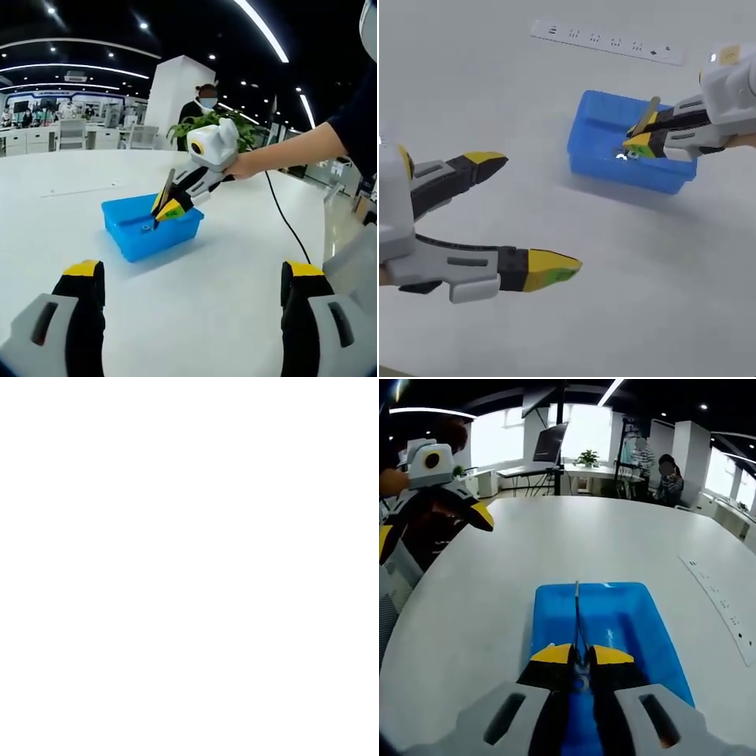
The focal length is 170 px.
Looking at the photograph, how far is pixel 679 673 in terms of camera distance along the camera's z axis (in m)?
0.092

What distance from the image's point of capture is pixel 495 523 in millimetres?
435

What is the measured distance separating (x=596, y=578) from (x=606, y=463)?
438.3 centimetres

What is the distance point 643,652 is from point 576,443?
14.673 ft

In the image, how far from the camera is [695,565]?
0.296 m

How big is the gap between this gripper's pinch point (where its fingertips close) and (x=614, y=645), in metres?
0.063

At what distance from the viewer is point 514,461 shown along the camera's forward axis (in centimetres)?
363.3

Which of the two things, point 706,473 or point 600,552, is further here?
point 706,473

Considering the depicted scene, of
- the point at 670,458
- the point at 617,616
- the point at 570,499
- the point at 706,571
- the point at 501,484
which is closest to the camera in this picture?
the point at 617,616

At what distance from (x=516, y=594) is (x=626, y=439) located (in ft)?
6.414

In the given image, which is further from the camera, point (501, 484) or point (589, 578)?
point (501, 484)

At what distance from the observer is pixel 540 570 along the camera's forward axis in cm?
27.7

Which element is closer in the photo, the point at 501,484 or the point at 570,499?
the point at 570,499

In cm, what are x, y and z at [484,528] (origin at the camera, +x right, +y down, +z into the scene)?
(-10.6, -5.0, 18.8)

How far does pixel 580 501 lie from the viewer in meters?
0.604

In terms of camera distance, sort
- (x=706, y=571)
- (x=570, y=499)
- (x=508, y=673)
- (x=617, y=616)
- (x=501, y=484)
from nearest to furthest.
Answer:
(x=508, y=673)
(x=617, y=616)
(x=706, y=571)
(x=570, y=499)
(x=501, y=484)

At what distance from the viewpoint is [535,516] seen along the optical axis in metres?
0.474

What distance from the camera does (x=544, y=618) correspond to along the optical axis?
180 mm

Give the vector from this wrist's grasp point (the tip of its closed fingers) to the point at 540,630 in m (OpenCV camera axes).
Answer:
(-0.042, -0.006, 0.022)

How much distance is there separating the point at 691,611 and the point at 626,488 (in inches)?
86.86

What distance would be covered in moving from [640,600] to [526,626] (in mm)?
140

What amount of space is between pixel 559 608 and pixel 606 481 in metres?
2.727

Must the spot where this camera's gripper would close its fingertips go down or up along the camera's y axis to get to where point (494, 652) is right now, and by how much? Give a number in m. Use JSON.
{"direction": "down", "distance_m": 0.032}

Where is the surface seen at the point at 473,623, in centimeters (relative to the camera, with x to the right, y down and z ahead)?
(-12.9, 7.4, 18.8)

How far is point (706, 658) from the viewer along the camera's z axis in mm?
135

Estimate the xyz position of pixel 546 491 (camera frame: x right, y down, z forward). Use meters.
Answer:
(-0.534, -1.849, 3.702)

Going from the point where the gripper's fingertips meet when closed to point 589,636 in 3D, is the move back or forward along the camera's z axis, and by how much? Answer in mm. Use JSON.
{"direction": "forward", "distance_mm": 56}
